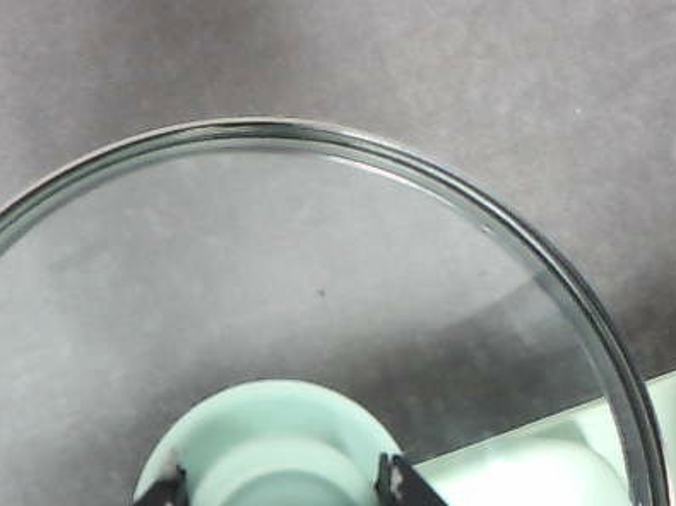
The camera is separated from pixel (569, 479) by 26.9 cm.
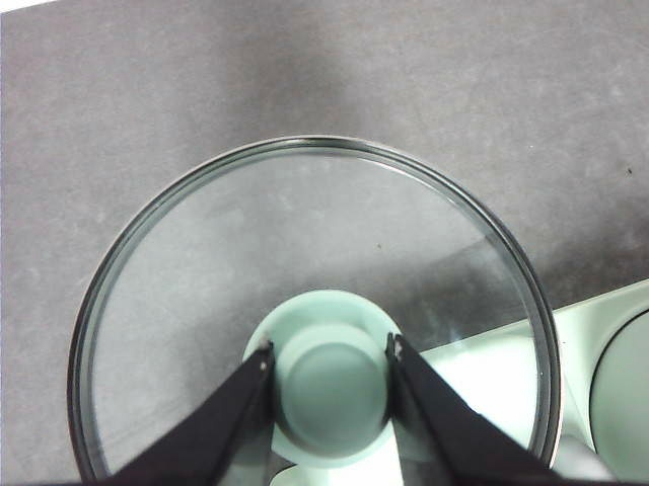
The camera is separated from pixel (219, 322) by 35.8 cm.
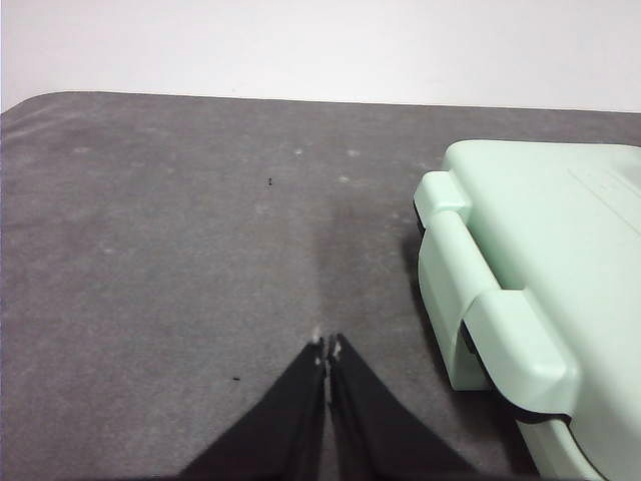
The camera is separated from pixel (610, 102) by 71.5 cm.
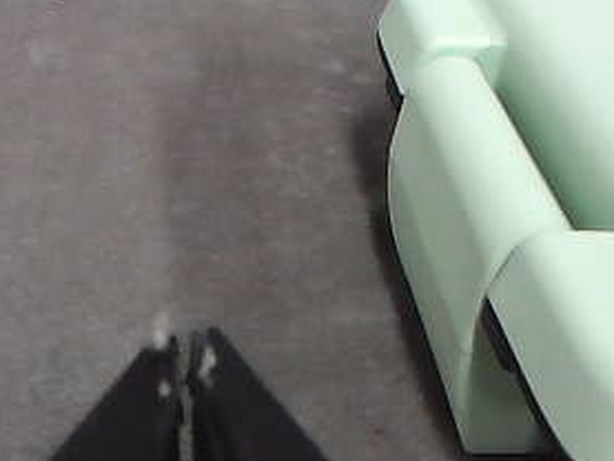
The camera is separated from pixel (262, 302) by 30.3 cm.
